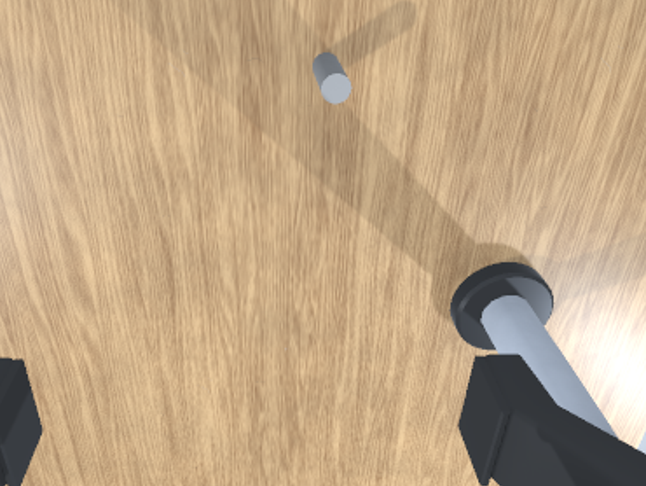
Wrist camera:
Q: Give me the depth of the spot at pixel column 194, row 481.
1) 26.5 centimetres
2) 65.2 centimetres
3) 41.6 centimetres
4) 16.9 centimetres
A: 2
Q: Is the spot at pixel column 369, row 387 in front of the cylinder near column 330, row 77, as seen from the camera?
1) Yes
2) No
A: 2
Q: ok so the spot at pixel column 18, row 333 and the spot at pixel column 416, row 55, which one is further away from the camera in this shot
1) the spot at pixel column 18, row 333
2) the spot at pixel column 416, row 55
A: 1
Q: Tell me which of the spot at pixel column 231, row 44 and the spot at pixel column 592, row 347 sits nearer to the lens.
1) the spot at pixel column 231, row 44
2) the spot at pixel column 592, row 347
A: 1
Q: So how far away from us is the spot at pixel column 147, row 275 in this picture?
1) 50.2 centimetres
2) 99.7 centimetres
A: 1
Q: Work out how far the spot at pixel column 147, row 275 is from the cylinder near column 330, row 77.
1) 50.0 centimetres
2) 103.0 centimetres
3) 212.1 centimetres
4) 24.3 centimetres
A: 4
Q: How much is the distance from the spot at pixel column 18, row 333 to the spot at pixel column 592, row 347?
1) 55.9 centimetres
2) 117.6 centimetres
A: 1
